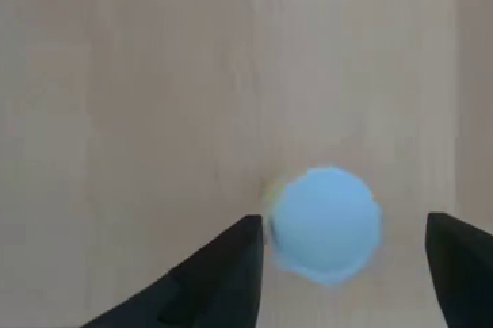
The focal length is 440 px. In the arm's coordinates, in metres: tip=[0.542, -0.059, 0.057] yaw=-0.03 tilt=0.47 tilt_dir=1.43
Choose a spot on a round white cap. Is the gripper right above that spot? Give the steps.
Round white cap: pixel (325, 225)
Going straight down, the gripper lands at: (341, 232)
Offset right in the image ≈ -0.004 m
Offset up in the image ≈ 0.002 m
Image right, in the arm's axes = (cos(yaw), sin(yaw)) = (cos(-0.03), sin(-0.03)) = (1.000, -0.030)
Image up, in the arm's axes = (-sin(yaw), cos(yaw)) = (0.030, 1.000)
Move = offset right * image right + offset up * image up = -0.004 * (1.000, -0.030) + 0.002 * (0.030, 1.000) = (-0.004, 0.002) m
Target = tip + move = (0.542, -0.059) + (-0.004, 0.002) = (0.538, -0.057) m
Distance to move = sqrt((-0.004)^2 + 0.002^2) = 0.004 m
Lined up (within 0.02 m)? 0.004 < 0.02, so yes
